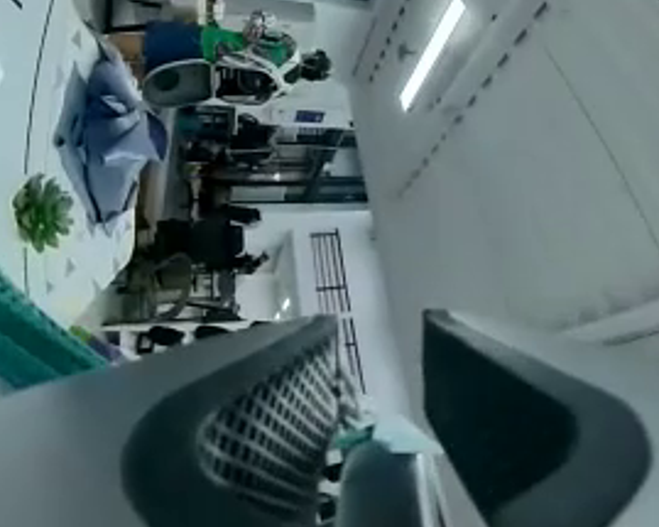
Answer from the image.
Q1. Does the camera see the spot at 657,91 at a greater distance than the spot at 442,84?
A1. no

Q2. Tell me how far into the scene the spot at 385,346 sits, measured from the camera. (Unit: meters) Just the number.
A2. 5.89

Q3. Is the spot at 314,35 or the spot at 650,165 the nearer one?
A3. spot at 650,165

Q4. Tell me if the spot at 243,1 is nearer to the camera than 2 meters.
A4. no

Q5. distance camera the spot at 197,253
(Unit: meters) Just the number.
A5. 3.25

